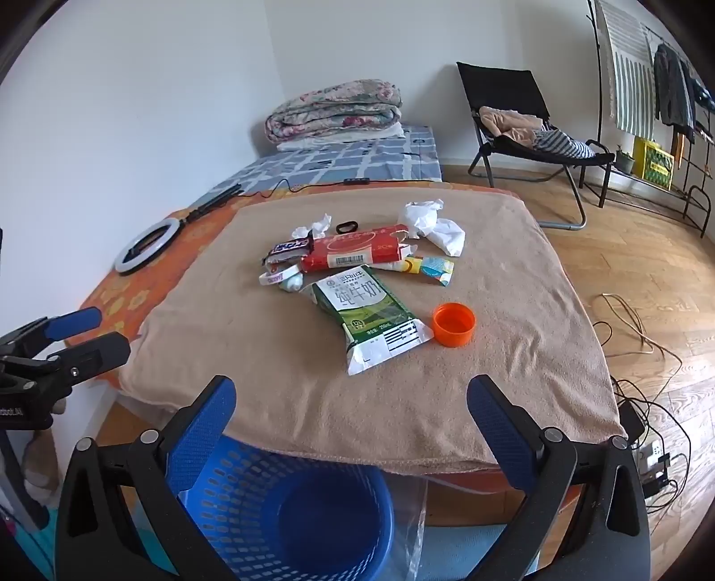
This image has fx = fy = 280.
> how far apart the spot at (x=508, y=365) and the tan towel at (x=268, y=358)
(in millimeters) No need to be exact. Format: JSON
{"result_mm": 256}
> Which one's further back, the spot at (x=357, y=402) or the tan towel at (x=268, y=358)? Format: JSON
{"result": "tan towel at (x=268, y=358)"}
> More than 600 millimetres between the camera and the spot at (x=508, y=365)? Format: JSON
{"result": false}
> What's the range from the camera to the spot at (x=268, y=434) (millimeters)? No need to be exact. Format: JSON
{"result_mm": 229}
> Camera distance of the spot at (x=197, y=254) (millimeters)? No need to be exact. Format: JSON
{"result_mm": 532}
